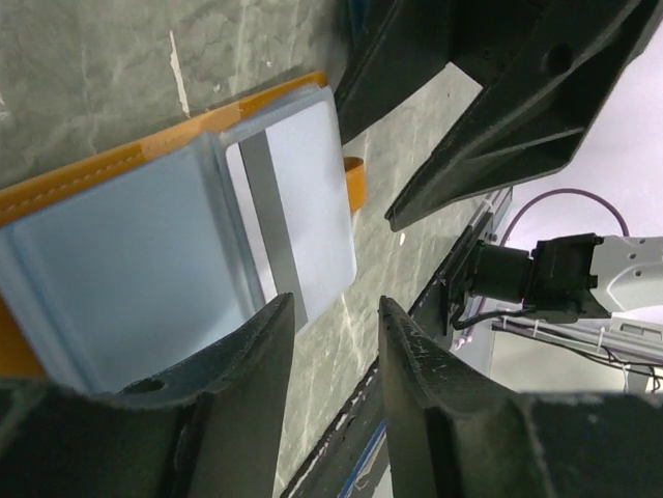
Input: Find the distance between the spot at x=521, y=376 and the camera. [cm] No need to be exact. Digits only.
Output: 110
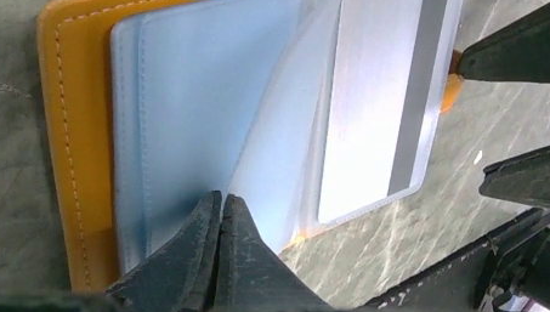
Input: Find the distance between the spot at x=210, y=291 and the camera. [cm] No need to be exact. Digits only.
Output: 9
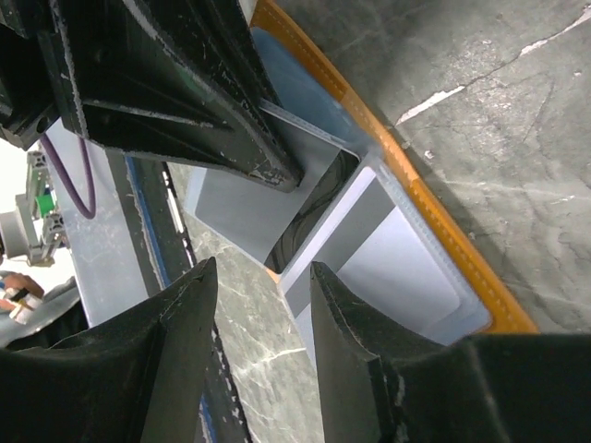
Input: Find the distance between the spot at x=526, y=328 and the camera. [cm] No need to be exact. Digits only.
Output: 12
